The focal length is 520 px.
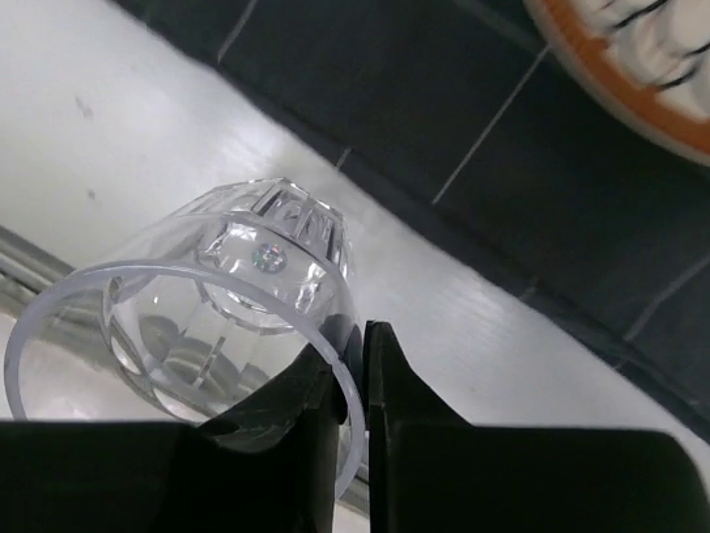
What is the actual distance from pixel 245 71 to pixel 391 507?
0.631ft

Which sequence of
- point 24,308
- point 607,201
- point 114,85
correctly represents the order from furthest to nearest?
1. point 24,308
2. point 114,85
3. point 607,201

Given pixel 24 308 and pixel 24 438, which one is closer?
pixel 24 438

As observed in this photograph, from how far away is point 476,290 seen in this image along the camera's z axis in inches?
8.71

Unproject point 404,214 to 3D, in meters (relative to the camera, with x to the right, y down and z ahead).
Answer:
(0.020, -0.021, 0.203)

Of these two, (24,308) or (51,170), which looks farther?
(24,308)

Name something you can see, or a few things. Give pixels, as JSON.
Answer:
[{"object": "clear glass tumbler", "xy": [190, 317]}]

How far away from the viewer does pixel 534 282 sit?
0.661ft

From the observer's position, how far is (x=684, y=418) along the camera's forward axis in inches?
8.69

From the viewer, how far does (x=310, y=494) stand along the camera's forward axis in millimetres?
65

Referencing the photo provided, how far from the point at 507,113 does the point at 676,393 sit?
0.14m

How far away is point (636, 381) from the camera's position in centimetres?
21.9

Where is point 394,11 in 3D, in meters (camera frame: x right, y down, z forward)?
(0.013, -0.087, 0.174)

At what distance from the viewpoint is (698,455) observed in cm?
23.2

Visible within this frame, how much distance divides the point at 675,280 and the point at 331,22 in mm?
160

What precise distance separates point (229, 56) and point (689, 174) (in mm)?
172

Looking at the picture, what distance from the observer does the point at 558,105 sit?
174 millimetres

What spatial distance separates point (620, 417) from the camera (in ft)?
0.77
